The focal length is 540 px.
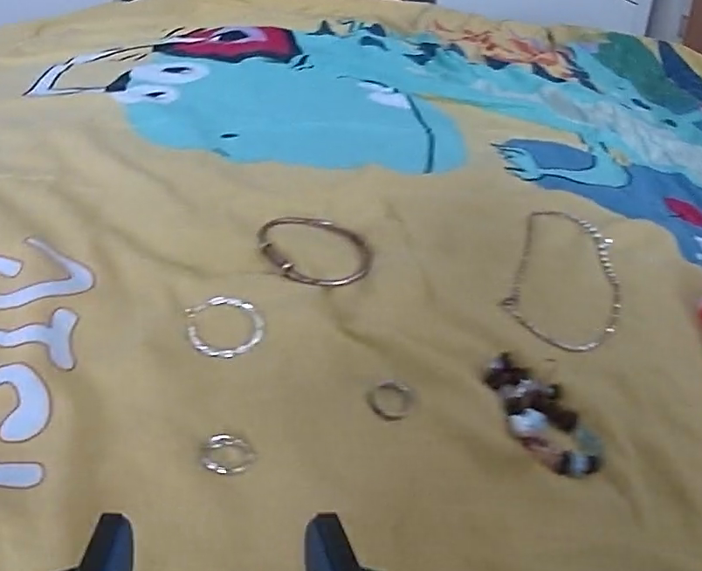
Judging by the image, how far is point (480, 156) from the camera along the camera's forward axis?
1.569 ft

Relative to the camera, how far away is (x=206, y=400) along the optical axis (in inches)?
8.89

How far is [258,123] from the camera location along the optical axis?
1.514 feet

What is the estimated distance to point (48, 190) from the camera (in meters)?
0.34

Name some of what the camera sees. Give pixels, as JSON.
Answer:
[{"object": "small silver ring", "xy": [227, 452]}, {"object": "thin gold bangle", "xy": [316, 250]}, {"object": "twisted silver hoop", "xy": [223, 330]}]

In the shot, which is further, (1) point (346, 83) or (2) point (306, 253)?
(1) point (346, 83)

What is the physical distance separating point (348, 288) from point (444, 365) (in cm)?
7.0

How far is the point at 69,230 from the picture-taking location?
0.999 feet

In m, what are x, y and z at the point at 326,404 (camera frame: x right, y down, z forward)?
(-0.010, 0.053, 0.237)

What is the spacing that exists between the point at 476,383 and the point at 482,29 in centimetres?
98.7

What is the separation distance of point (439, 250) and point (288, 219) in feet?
0.33

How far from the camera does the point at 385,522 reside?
19.6 cm

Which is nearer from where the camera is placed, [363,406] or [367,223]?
[363,406]

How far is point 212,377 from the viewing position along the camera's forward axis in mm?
237

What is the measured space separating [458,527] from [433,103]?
0.48 metres

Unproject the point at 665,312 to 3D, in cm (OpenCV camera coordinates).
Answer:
(23.8, 0.7, 35.2)

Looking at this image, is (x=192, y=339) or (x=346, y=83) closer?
(x=192, y=339)

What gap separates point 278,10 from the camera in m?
0.85
